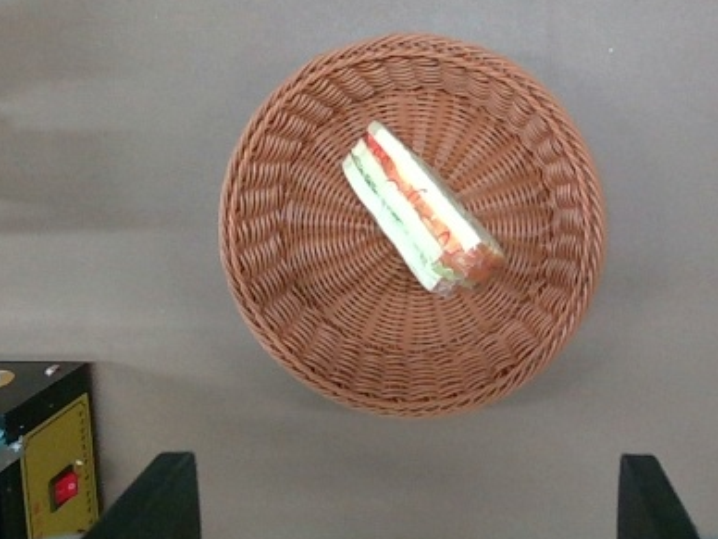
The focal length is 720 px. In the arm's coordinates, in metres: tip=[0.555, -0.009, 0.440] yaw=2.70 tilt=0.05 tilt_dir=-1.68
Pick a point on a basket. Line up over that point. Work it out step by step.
Basket: pixel (328, 299)
Spot straight below the gripper: (454, 257)
Offset right in the picture ≈ -0.108 m
Offset up in the picture ≈ -0.051 m
Picture right, in the arm's axes = (cos(yaw), sin(yaw)) = (cos(2.70), sin(2.70)) = (-0.904, 0.427)
Picture up, in the arm's axes = (-sin(yaw), cos(yaw)) = (-0.427, -0.904)
Move = offset right × picture right + offset up × picture up = -0.108 × (-0.904, 0.427) + (-0.051) × (-0.427, -0.904) = (0.119, 0.000) m
Target = tip + move = (0.555, -0.009) + (0.119, 0.000) = (0.674, -0.009) m
Distance to move = √(0.119² + 0.000²) = 0.119 m
Lined up before moving (within 0.02 m)? 0.119 ≥ 0.02, so no
